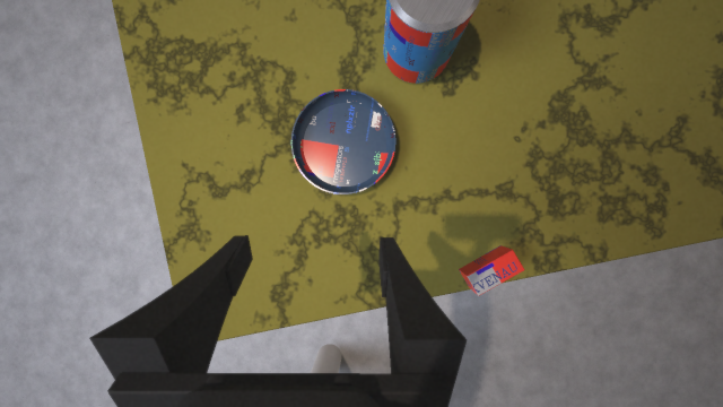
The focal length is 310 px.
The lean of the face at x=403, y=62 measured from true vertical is 0°.
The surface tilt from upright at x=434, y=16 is 90°.
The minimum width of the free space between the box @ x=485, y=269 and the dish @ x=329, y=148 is 133 millimeters.
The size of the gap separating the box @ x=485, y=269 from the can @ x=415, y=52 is 199 millimeters.
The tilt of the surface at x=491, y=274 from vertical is 90°.
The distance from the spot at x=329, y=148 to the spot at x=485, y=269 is 210 millimeters.
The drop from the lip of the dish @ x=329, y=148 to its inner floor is 17 millimeters.
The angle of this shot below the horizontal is 88°.
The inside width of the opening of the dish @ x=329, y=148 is 109 millimeters.
